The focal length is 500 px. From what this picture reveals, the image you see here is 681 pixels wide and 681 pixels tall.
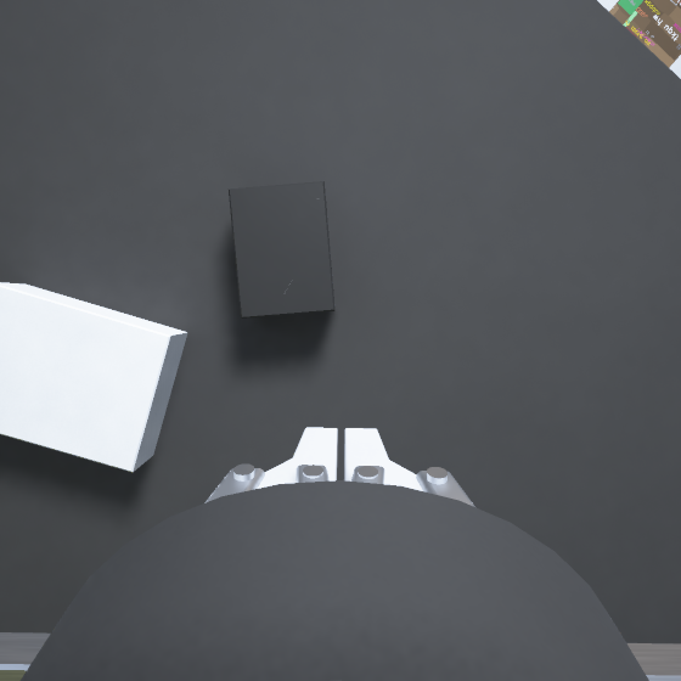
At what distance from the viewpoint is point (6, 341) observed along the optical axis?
0.25m

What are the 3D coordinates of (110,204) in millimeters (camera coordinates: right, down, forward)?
(-126, -74, 273)

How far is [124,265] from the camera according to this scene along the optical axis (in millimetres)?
275

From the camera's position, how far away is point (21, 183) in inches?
10.69

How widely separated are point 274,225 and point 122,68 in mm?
125

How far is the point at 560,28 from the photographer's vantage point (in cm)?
26.8

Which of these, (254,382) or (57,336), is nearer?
(57,336)

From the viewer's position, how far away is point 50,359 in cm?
24.8

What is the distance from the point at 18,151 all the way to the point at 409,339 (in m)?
0.24

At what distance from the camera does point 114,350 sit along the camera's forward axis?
0.25 metres

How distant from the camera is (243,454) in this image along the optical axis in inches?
11.16

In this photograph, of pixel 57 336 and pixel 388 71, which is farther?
pixel 388 71

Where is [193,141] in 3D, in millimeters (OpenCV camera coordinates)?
(-80, -108, 271)

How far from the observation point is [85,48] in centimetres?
26.7

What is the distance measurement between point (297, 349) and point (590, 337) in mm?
165

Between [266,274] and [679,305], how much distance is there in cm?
22.9

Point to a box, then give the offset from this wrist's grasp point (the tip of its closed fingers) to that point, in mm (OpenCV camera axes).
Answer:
(282, 249), offset (-29, -77, 110)
